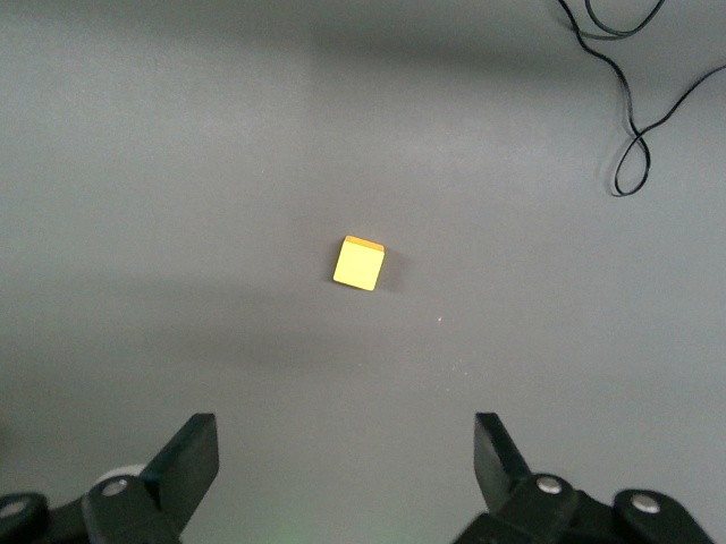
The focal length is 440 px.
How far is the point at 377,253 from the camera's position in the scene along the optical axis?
1.698ft

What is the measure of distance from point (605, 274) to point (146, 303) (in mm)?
612

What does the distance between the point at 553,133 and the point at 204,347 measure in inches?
20.99

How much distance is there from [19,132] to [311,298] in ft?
1.387

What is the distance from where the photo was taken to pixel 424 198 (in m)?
0.556

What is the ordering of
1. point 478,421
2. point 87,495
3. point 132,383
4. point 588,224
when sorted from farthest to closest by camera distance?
1. point 132,383
2. point 588,224
3. point 478,421
4. point 87,495

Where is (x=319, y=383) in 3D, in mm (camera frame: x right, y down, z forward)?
(-65, 153, 611)

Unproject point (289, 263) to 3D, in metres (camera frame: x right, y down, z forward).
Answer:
(-0.100, -0.013, 0.576)

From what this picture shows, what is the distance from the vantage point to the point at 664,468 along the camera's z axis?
629mm

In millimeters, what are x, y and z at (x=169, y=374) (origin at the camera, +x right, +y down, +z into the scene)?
(-275, 142, 612)

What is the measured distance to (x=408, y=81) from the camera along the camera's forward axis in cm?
52.8

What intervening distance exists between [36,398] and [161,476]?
0.671m

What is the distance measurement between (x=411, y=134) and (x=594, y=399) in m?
0.443

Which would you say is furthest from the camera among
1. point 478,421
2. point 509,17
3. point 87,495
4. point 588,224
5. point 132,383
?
point 132,383

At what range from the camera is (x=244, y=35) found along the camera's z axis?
0.521m

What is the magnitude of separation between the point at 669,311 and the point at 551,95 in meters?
0.326

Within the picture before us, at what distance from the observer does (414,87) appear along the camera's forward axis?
53.0 centimetres

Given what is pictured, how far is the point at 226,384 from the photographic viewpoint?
2.013 feet

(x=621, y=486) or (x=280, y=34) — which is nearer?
(x=280, y=34)

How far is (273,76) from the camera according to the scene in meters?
0.530

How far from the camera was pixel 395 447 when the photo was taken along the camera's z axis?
63.0cm

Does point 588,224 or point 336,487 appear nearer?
point 588,224

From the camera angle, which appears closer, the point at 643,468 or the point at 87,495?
the point at 87,495
